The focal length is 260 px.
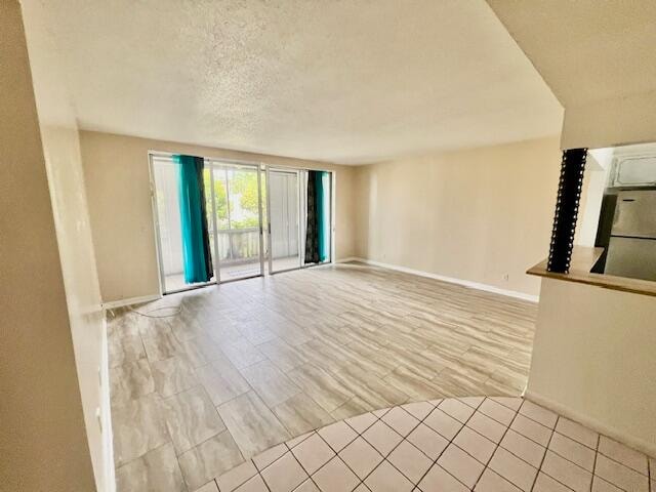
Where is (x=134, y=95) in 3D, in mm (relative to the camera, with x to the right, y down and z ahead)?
(-1648, -1281, 2203)

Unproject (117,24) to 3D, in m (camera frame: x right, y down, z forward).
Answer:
(-1.09, -1.15, 1.34)

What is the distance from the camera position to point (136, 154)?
11.9 ft

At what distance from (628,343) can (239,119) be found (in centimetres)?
357

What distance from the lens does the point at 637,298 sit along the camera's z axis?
148cm

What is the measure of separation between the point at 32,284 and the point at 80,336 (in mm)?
506

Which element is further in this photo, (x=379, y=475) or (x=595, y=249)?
(x=595, y=249)

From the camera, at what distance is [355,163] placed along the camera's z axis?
596cm

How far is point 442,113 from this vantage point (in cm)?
261

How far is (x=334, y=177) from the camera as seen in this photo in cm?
610

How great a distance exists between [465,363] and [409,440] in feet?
3.50

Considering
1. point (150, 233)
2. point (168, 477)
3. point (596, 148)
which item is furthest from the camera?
point (150, 233)

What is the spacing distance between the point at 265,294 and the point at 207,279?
1183 millimetres

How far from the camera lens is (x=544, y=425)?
167 centimetres

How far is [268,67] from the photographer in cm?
173

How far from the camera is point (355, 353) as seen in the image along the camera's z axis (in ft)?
8.13

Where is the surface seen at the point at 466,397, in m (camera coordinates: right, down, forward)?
(1.02, 1.11, 1.90)

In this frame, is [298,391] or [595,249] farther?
[595,249]

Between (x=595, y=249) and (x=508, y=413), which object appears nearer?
(x=508, y=413)

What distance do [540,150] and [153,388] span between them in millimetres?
5232

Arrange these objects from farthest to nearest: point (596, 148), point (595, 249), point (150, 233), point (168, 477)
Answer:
point (150, 233), point (595, 249), point (596, 148), point (168, 477)

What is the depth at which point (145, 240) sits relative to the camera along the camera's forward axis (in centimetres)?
379

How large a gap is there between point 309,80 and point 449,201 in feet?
11.9
